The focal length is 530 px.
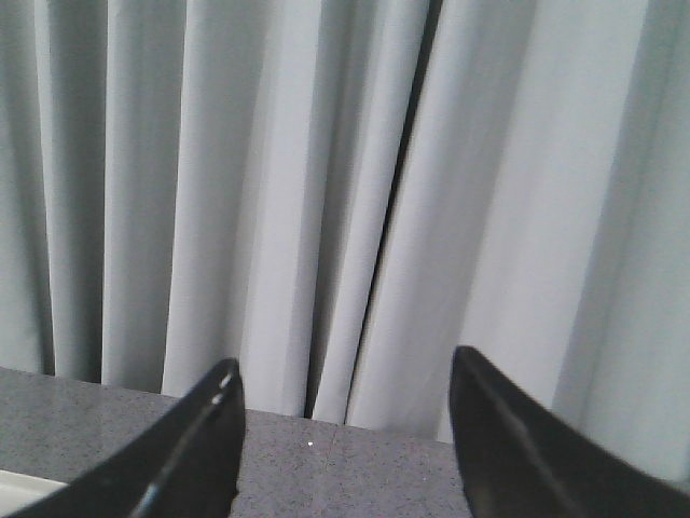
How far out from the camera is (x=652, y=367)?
2.085ft

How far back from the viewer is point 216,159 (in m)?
0.633

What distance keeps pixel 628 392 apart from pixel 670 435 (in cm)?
6.4

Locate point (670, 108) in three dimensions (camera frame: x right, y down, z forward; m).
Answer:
(0.360, -0.151, 0.588)

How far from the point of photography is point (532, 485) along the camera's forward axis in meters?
0.069

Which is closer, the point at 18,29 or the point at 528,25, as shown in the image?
the point at 528,25

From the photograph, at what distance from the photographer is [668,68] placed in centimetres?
57.8

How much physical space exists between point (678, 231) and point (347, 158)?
1.254 feet

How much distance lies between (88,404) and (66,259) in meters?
0.181

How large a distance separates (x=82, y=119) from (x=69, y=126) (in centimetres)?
1.9

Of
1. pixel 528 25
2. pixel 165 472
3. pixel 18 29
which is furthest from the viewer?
pixel 18 29

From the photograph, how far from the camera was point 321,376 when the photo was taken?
2.185 ft

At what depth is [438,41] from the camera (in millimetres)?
575

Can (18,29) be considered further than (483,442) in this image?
Yes

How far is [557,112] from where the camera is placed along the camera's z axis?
587 millimetres

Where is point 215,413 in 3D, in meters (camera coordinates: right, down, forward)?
(-0.021, 0.028, 0.089)

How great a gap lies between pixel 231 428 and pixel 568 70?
1.937ft

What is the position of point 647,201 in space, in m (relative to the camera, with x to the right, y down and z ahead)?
(0.351, -0.052, 0.615)

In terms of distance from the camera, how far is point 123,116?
62.9 cm

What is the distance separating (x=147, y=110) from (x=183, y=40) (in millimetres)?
94

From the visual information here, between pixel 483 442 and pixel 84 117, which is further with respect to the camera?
pixel 84 117

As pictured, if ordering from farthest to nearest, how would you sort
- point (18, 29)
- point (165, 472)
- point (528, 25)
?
point (18, 29)
point (528, 25)
point (165, 472)

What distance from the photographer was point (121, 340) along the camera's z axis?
0.701 m
